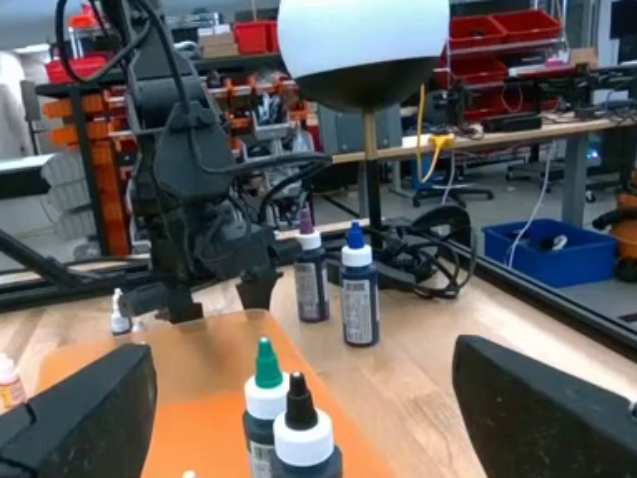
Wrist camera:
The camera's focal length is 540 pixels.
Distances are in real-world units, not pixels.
If I drew a straight line from the spot at column 409, row 387 to the spot at column 295, row 92, how long would it be? Tell me briefly.
Approximately 2.01 m.
At what distance from the camera does the spot at column 72, row 220 appear? Tell me briefly.
Close to 2.62 m.
Is the spot at column 29, row 39 less than 3 m from the camera?
nope
Give me the direct distance from the spot at column 72, row 220 to the spot at column 526, row 327. Tell me briefly.
2.54 m
depth of the spot at column 227, row 105
Tell me briefly.
Roughly 2.22 m from the viewpoint.
Given the spot at column 526, row 327 and the spot at column 295, row 92, return the one farther from the camera. Tell me briefly.
The spot at column 295, row 92 is deeper.
